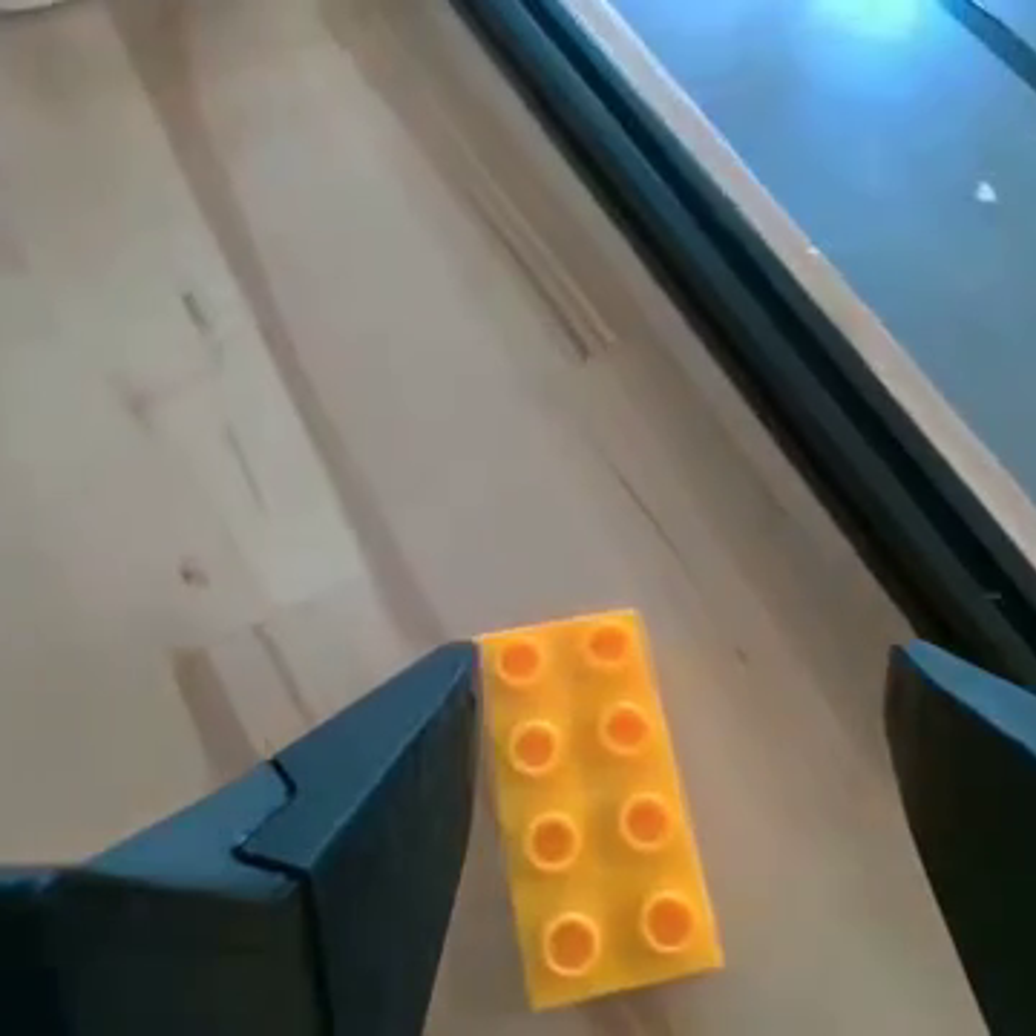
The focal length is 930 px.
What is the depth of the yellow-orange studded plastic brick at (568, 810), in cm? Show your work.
Real size ≈ 3.1 cm
Edges: (500, 824), (680, 788)
Apparent size = √((680 − 500)² + (824 − 788)²) = 184 px
Depth = focal length × real size ÷ apparent size = 930 × 3.1 ÷ 184 = 15.7 cm
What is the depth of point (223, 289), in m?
0.235
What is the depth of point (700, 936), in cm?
15.1
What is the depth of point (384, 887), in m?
0.073
